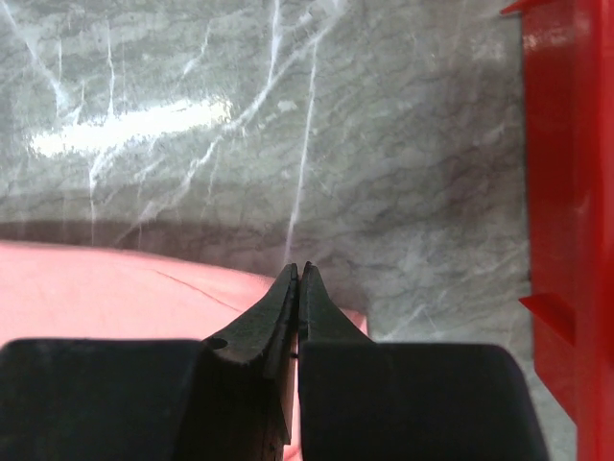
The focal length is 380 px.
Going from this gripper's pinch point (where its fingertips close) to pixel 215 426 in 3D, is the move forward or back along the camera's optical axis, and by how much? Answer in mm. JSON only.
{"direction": "back", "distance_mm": 110}

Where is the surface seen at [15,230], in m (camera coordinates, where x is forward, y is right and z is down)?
(0.201, -0.161, 0.001)

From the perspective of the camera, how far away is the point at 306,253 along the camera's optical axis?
208mm

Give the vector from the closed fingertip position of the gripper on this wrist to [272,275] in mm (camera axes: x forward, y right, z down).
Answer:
(62, -18, 8)

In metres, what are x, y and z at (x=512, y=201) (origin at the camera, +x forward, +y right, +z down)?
(0.202, 0.107, -0.015)

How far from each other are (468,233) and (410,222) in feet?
0.110

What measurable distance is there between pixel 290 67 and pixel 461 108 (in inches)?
3.45

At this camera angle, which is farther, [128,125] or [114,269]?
[114,269]

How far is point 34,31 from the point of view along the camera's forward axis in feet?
0.573

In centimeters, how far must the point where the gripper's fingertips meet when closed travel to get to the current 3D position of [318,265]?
6.2

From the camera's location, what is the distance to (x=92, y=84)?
181 millimetres

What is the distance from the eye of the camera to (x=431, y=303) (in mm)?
218

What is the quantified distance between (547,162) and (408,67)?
79 millimetres

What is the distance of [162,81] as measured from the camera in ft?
0.597

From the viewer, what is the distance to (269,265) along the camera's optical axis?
210 millimetres

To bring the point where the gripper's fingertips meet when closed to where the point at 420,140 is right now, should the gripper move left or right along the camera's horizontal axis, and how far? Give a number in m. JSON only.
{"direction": "right", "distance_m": 0.059}

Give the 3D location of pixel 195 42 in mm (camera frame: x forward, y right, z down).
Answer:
(177, -57, -88)

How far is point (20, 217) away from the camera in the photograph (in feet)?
0.653

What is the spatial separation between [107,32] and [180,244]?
4.25 inches

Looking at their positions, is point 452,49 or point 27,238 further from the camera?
point 27,238

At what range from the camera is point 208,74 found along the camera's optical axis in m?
0.181

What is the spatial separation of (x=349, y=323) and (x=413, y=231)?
0.127 m

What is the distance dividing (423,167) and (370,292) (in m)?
0.075

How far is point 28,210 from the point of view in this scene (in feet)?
0.650

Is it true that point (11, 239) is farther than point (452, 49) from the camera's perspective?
Yes
